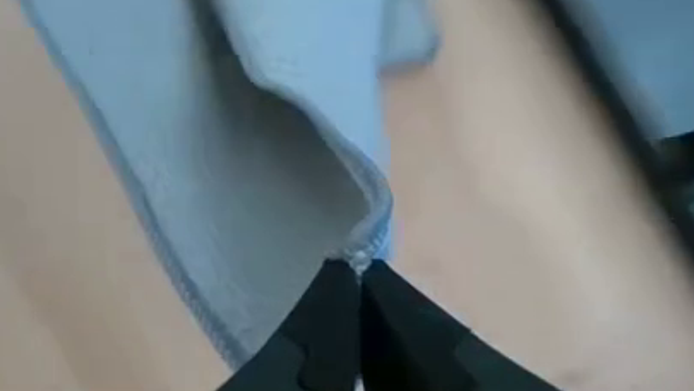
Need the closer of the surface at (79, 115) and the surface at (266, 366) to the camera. the surface at (266, 366)
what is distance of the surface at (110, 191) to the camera 33.5cm
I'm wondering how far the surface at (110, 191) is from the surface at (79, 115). 5.2cm
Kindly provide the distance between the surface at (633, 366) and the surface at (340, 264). 35.2cm
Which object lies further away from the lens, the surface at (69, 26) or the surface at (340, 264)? the surface at (69, 26)
